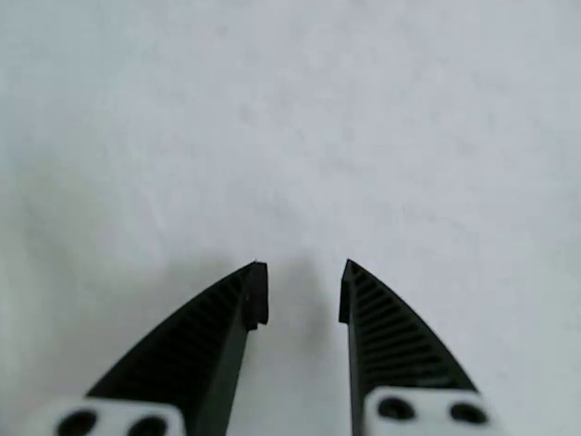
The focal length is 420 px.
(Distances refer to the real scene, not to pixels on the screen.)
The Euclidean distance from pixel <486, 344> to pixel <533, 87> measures 4 inches.
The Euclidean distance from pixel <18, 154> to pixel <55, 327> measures 3 inches.
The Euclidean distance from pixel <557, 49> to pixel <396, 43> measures 2 inches.
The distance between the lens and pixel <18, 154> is 6 inches.
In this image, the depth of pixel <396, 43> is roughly 6 inches.
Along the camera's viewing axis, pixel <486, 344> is 5 inches out.
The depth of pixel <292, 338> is 6 inches.
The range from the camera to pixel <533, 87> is 6 inches.
